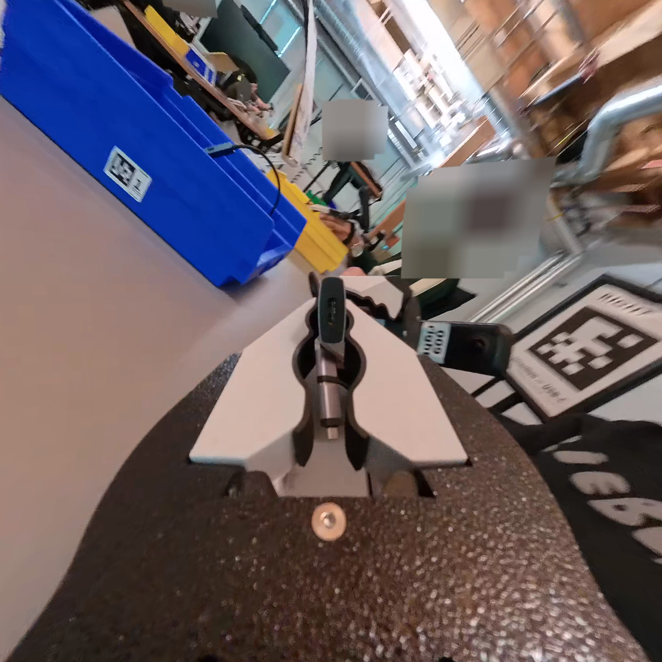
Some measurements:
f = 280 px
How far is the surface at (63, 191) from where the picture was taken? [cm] 23.8 cm
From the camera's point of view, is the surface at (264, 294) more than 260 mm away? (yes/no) yes
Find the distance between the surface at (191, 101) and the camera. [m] 0.410 m
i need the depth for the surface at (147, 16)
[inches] 93.5 in
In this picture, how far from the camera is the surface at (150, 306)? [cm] 22.5 cm
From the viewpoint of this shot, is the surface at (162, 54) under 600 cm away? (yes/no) yes
